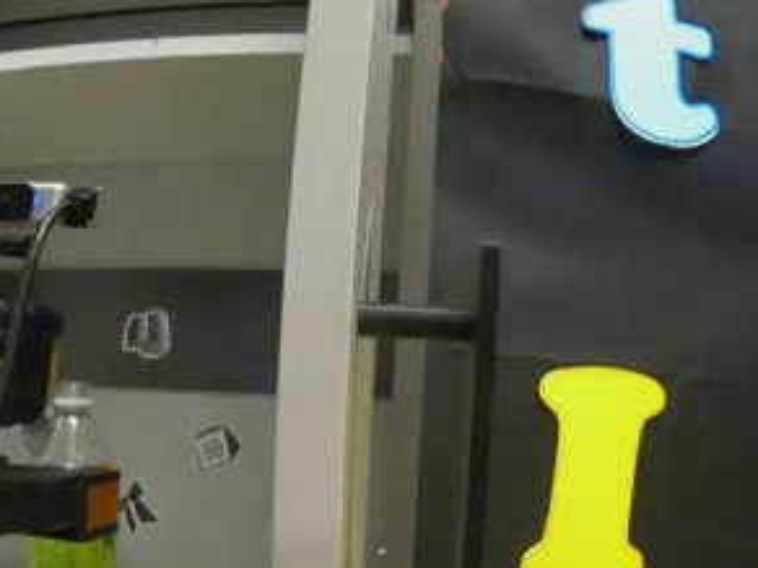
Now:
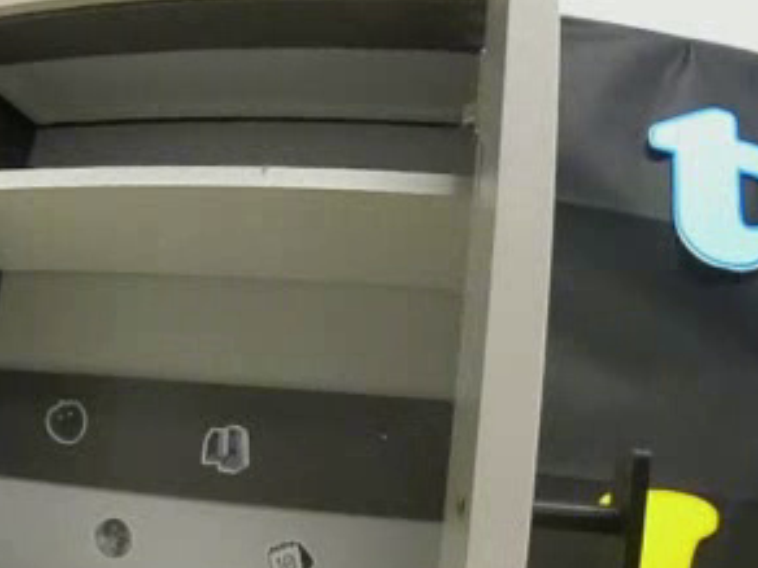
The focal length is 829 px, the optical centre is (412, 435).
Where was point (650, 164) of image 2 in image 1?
[585, 44]
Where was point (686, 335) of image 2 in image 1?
[627, 212]
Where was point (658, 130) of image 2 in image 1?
[593, 12]
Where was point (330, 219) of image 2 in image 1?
[229, 89]
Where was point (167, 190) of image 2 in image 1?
[59, 70]
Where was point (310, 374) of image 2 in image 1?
[227, 258]
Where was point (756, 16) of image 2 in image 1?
out of view
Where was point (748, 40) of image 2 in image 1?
out of view
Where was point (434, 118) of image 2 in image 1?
out of view
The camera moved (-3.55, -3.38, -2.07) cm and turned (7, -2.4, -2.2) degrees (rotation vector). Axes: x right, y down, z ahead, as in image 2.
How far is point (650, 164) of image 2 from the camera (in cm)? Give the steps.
In image 1: (585, 44)
Lens distortion: too large to triangulate
Depth by eye ≈ 108.0 cm
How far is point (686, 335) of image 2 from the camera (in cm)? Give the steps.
In image 1: (627, 212)
Lens distortion: too large to triangulate
Depth by eye ≈ 106.7 cm
